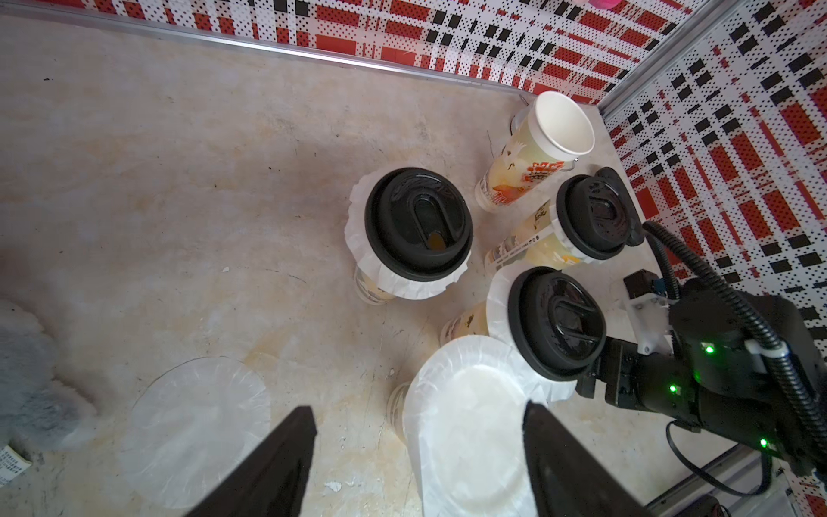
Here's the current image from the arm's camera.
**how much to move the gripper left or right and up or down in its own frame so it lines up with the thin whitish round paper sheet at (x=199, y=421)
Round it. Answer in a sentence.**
You'd move 21 cm to the left and 17 cm down.

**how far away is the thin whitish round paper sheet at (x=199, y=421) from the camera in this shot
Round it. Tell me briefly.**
Roughly 28 cm.

